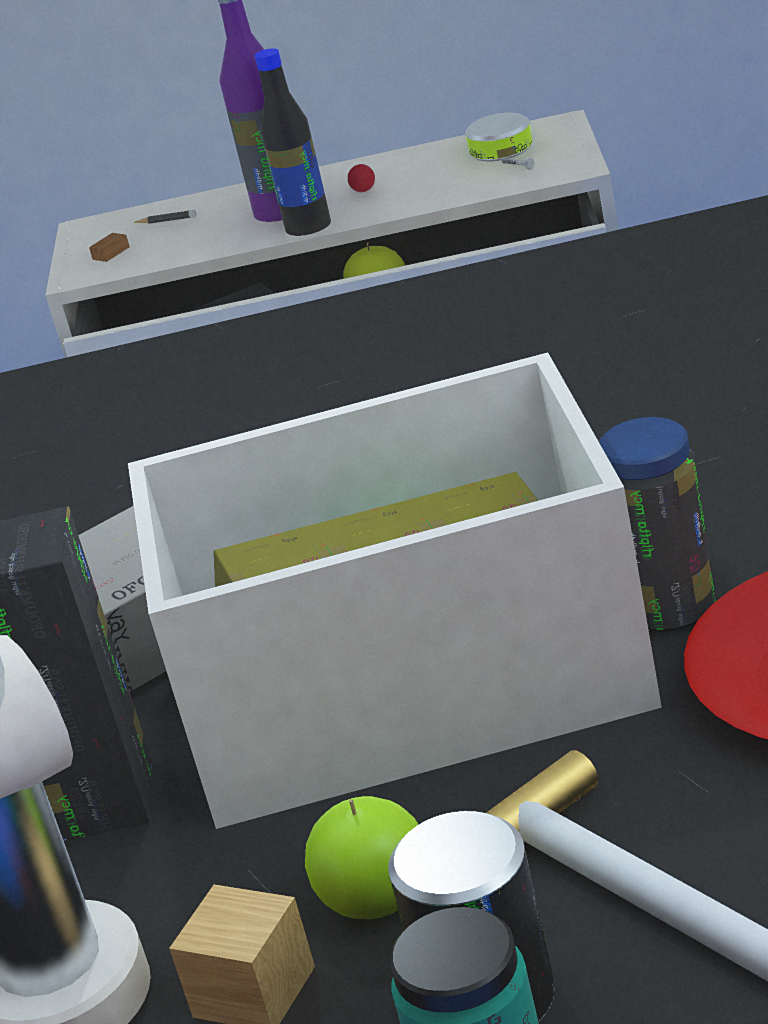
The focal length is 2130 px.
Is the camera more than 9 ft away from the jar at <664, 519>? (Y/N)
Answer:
N
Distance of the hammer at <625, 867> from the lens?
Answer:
4.0 ft
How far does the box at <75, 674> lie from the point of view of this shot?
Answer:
4.4 ft
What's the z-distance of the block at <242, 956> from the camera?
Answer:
3.9 ft
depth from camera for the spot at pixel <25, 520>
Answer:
4.4 ft
